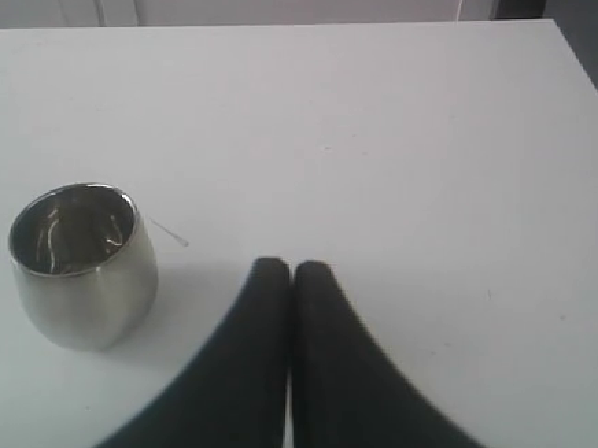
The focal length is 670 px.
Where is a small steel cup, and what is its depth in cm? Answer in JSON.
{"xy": [81, 251], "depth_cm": 40.9}
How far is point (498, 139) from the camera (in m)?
0.553
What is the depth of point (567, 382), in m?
0.383
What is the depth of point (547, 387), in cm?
38.1
